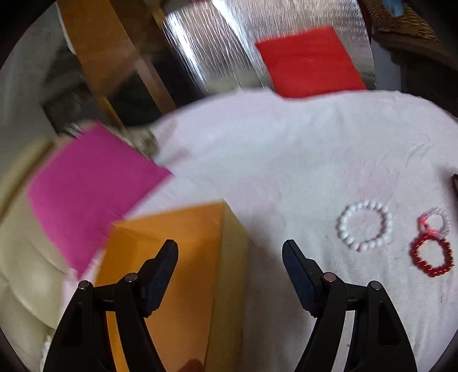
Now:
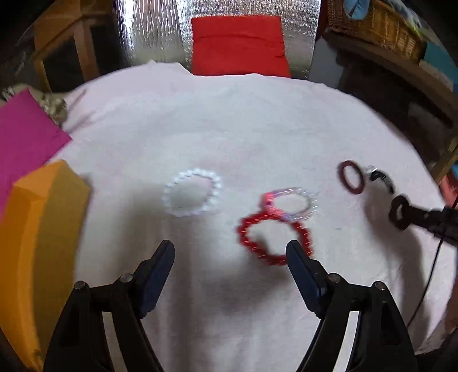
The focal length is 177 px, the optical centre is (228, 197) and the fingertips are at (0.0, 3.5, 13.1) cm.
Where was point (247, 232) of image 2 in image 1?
[418, 254]
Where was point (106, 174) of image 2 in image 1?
[258, 213]
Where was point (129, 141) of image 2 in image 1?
[265, 175]
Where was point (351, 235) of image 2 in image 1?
out of view
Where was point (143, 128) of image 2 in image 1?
[274, 161]
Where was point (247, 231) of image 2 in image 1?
[418, 253]
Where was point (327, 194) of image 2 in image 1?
[451, 209]
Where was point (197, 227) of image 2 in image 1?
[384, 257]
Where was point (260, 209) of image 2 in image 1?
[419, 232]
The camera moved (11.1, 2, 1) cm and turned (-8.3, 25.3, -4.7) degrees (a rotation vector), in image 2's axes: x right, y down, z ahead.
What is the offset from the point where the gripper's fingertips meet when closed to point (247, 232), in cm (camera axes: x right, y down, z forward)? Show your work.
Same point in image 1: (418, 254)
Lens distortion: too large to triangulate
Estimated depth: about 16.0 cm
Right of the camera: about 1.8 cm
Down from the camera: about 3.3 cm
Offset = (right, down, depth) - fingertips = (1.8, 3.3, 16.0) - (0.0, 3.5, 13.1) = (1.8, -0.2, 2.9) cm
Between the fingers? no
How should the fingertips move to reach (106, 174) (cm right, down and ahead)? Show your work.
Same point in image 1: (258, 213)
Lens distortion: too large to triangulate
Estimated depth: about 21.3 cm
Right of the camera: about -18.0 cm
Down from the camera: about -3.3 cm
Offset = (right, down, depth) - fingertips = (-18.0, -3.3, 21.3) - (0.0, 3.5, 13.1) = (-18.0, -6.8, 8.2) cm
Between the fingers? no
